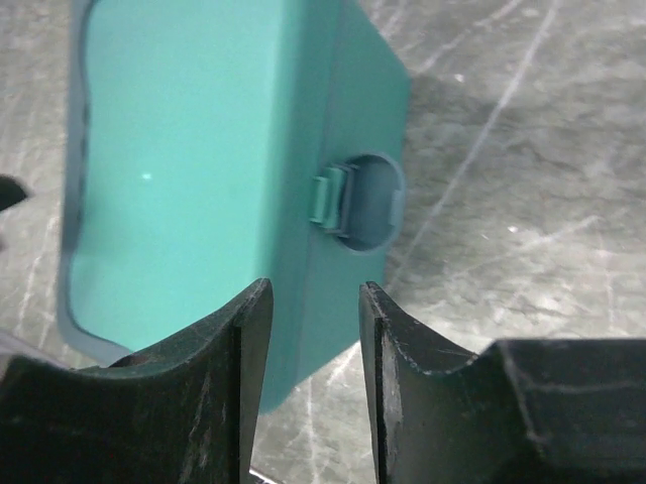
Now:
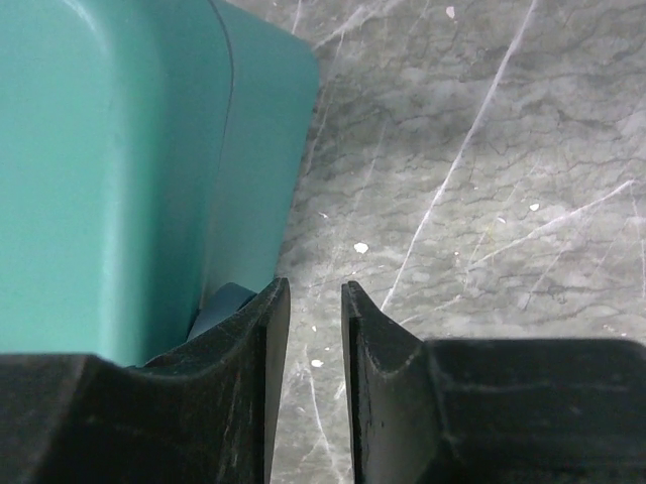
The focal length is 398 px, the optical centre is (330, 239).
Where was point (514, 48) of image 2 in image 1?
[503, 105]
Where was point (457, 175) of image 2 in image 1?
[453, 195]
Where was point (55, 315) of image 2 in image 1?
[156, 147]
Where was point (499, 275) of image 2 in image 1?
[479, 287]
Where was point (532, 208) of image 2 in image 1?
[511, 230]
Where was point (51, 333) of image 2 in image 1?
[151, 158]
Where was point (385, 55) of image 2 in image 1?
[411, 103]
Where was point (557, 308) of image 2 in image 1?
[529, 327]
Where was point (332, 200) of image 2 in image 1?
hidden
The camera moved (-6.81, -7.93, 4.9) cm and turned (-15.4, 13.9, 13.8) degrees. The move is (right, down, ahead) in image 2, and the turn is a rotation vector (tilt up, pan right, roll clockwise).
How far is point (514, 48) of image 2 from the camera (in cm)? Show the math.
Same point in image 1: (503, 105)
Lens distortion: small
Without the rotation = (503, 105) rotated by (15.4, -13.9, -13.8) degrees = (362, -45)
Shift in x = 362 − 514 = -152 px
Pixels from centre = 362 − 330 = 32 px
Depth = (focal length × move right − pixels from centre × move ahead) ÷ shift = (398 × (-6.81) − 32 × 4.9) ÷ (-152) = (-2710.38 − 156.8) ÷ (-152) = -2867.18 ÷ (-152) = 18.9 cm
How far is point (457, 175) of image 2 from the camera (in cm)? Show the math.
Same point in image 1: (453, 195)
Lens distortion: small
Without the rotation = (453, 195) rotated by (15.4, -13.9, -13.8) degrees = (331, 67)
Shift in x = 331 − 457 = -126 px
Pixels from centre = 331 − 330 = 1 px
Depth = (focal length × move right − pixels from centre × move ahead) ÷ shift = (398 × (-6.81) − 1 × 4.9) ÷ (-126) = (-2710.38 − 4.9) ÷ (-126) = -2715.28 ÷ (-126) = 21.5 cm
